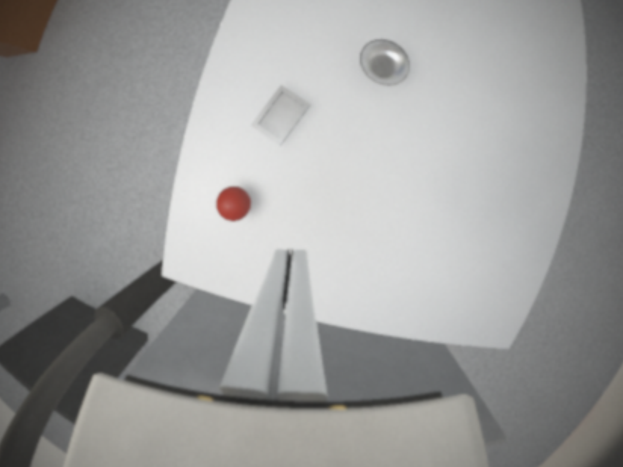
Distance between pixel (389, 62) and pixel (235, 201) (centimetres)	34.5 cm
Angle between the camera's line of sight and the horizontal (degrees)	76°
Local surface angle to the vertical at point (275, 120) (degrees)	89°
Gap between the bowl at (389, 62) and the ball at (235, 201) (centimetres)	26.8 cm
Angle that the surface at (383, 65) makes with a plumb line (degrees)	90°
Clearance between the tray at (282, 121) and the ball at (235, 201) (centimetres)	8.8 cm
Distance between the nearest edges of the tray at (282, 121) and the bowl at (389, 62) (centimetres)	10.2 cm
